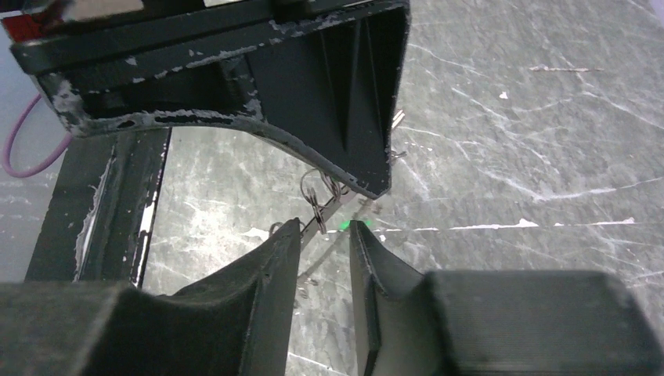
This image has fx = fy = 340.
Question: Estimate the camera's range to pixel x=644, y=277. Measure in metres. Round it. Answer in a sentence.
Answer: Looking through the camera, pixel x=644, y=277 is about 0.36 m away.

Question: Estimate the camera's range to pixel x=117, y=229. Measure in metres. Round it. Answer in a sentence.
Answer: Looking through the camera, pixel x=117, y=229 is about 0.37 m away.

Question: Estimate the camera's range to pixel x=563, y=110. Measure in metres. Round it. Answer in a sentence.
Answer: Looking through the camera, pixel x=563, y=110 is about 0.44 m away.

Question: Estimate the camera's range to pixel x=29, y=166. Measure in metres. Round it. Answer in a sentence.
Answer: Looking through the camera, pixel x=29, y=166 is about 0.40 m away.

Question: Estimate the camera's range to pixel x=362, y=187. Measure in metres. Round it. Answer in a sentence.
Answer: Looking through the camera, pixel x=362, y=187 is about 0.14 m away.

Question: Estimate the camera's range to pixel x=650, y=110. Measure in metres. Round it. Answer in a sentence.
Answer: Looking through the camera, pixel x=650, y=110 is about 0.44 m away.

